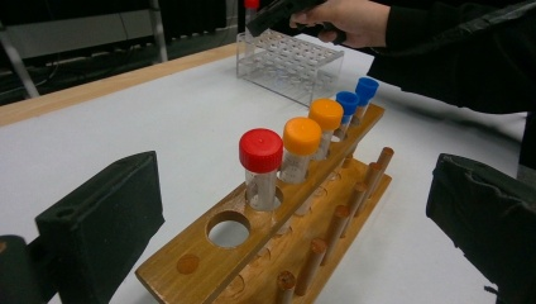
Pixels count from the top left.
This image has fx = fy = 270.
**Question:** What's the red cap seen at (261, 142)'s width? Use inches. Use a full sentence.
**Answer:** The true width of the red cap seen at (261, 142) is 0.8 inches.

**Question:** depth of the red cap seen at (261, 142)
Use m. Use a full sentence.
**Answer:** The red cap seen at (261, 142) appears at a camera distance of 0.126 metres.

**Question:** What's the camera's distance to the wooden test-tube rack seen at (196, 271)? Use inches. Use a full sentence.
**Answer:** In camera coordinates, the wooden test-tube rack seen at (196, 271) has a depth of 4.9 inches.

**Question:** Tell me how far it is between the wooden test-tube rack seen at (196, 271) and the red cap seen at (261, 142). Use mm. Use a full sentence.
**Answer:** The vector from the wooden test-tube rack seen at (196, 271) to the red cap seen at (261, 142) has a length of 66 millimetres.

